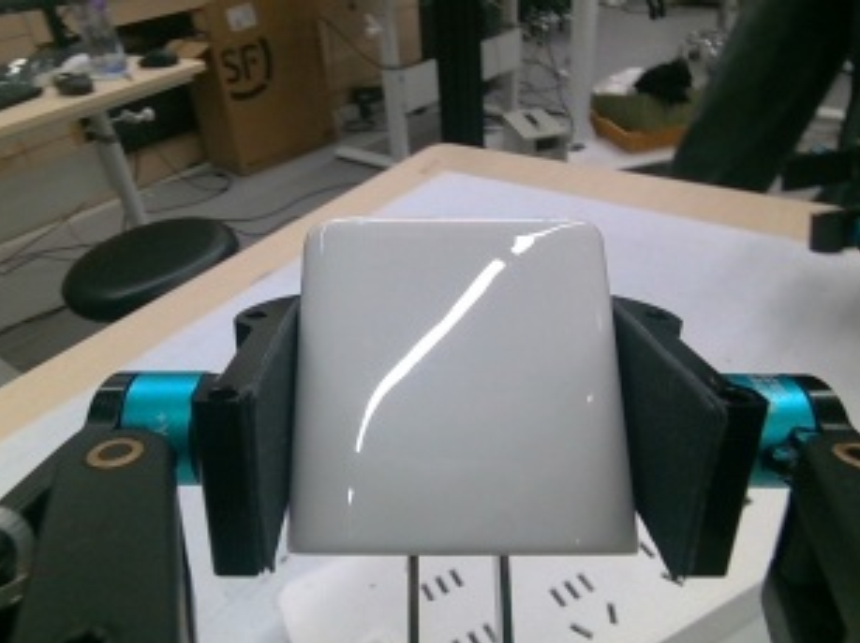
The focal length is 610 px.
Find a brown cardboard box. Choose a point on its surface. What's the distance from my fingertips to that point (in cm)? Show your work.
Where the fingertips would meet: at (448, 377), depth ≈ 11.4 cm
Brown cardboard box: at (262, 99), depth ≈ 253.6 cm
Ahead = object depth − fingertip depth = 253.6 − 11.4 = 242.2 cm
Right of the fingertips ≈ -56.8 cm
Down from the fingertips ≈ -99.8 cm
Total distance = √(ahead² + right² + down²) = √(242.2² + (-56.8)² + (-99.8)²) = 268.0 cm
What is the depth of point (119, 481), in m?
0.066
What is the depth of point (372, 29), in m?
2.170
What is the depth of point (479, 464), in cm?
8.3
